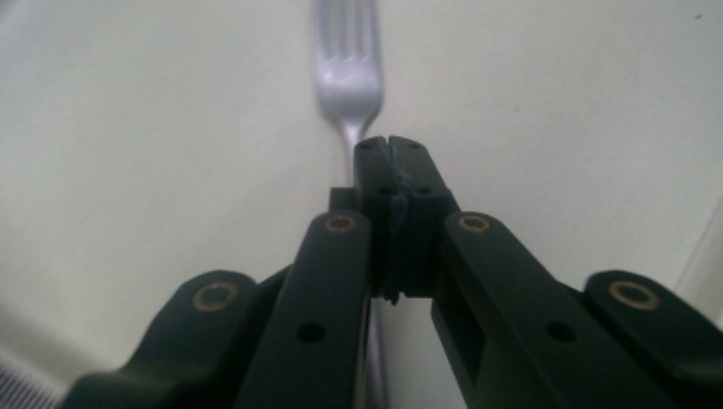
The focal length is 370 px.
Checking: how far is the point at (631, 147) from my camera right now? I need it in centimetres. -> about 14.2 centimetres
does the point at (396, 91) exceed 20 centimetres in distance from the camera
Return a boolean. -> false
Which sits further from the lens, the point at (340, 208) or the point at (587, 212)? -> the point at (587, 212)
Where along the depth axis is the point at (167, 99), counting from the camera? I need it in centimetres. -> about 12.5 centimetres
How much distance separates the camera from the point at (268, 241)? I need it in centimetres. -> about 12.5 centimetres
what is distance between the point at (340, 208) and the point at (167, 99)
I need it in centimetres. -> about 7.8 centimetres
